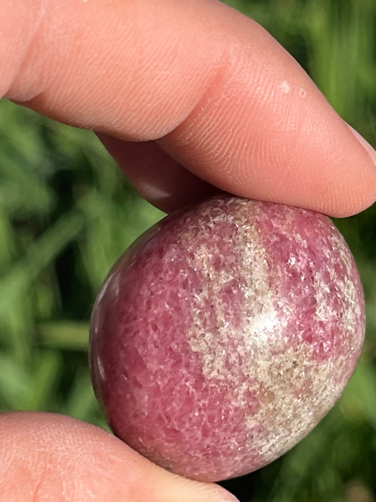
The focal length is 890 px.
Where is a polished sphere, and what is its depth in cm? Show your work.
Location: (226, 335)
Edges: (130, 445), (329, 218)
Size in the image = √((329 − 130)² + (445 − 218)²) = 302 px
Real size ≈ 3.5 cm
Distance = focal length × real size ÷ size in the image = 890 × 3.5 ÷ 302 = 10.3 cm
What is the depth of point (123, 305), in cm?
10.6
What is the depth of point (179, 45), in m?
0.104
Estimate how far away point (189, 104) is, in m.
0.109
